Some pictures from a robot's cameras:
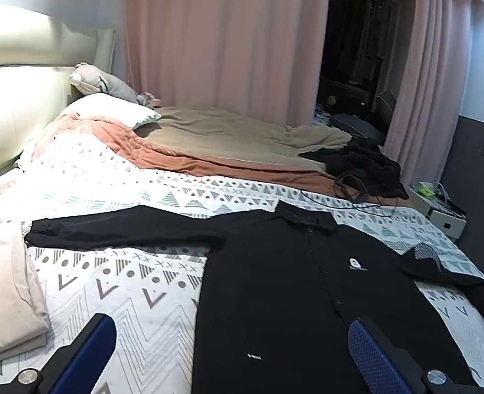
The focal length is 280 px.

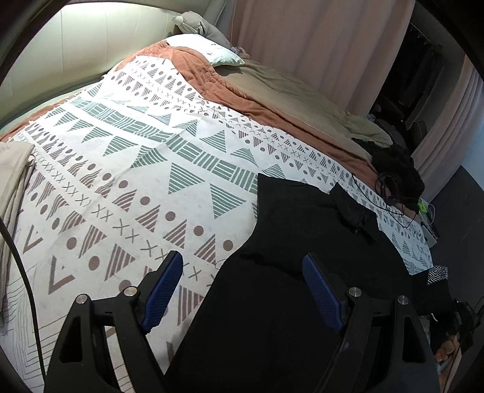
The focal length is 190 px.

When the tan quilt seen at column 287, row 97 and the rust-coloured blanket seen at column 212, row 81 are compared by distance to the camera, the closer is the rust-coloured blanket.
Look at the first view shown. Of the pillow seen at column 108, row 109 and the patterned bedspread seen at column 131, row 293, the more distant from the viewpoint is the pillow.
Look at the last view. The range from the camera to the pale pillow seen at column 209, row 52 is 59.8 cm.
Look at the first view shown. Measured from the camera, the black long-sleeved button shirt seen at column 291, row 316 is 42.2 cm away.
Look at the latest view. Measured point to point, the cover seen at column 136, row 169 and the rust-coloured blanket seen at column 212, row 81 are 55.5 cm apart.
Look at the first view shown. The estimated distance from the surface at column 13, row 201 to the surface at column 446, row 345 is 107.5 cm.
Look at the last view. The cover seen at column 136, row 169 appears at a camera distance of 27.0 cm.
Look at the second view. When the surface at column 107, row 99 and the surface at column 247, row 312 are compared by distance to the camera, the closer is the surface at column 247, row 312.
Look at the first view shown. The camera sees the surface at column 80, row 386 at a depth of 6.5 cm.
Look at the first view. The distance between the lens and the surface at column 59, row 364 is 6.3 cm.
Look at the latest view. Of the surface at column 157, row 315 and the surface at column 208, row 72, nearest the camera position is the surface at column 157, row 315.
